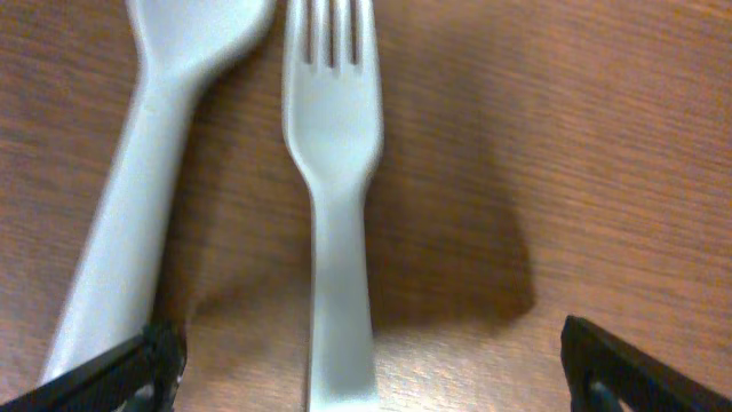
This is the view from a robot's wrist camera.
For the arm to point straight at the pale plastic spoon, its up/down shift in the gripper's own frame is 7 cm up.
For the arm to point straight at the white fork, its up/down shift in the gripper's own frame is 6 cm up.
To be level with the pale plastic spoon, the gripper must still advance 3 cm.
